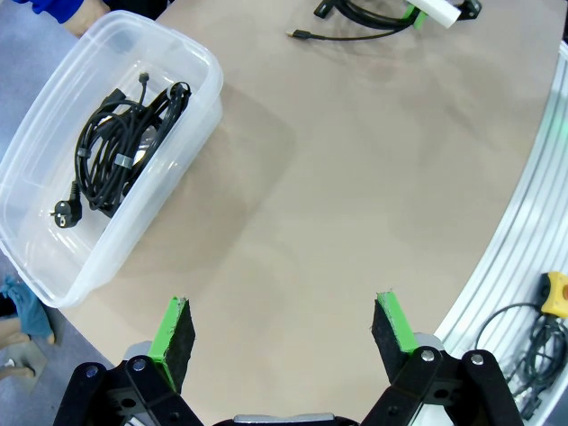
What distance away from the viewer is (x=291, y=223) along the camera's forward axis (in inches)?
15.58

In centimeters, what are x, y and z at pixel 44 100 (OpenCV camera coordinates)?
(-30.2, -14.3, 31.6)

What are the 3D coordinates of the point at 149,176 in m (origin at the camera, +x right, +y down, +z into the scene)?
(-0.130, -0.035, 0.299)

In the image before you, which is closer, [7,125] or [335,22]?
[335,22]

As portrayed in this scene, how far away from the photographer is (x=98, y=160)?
0.367 metres

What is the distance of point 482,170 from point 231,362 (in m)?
0.422

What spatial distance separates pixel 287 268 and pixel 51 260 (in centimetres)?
32.1

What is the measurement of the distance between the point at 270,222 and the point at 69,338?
1494 millimetres

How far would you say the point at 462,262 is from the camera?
38.1 centimetres

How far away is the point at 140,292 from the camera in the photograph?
398mm

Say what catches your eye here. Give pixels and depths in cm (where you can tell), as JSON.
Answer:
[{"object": "red button", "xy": [556, 294], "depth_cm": 44.5}, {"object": "clear plastic bin", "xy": [199, 114]}]

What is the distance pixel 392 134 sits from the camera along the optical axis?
0.399 m

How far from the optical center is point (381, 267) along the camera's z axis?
0.386 m

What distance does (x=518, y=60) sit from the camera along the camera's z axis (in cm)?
40.0

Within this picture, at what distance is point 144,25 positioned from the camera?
1.026ft

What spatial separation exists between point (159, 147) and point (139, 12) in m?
0.522

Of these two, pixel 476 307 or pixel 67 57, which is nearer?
pixel 67 57

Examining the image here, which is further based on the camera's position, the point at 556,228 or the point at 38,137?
the point at 556,228
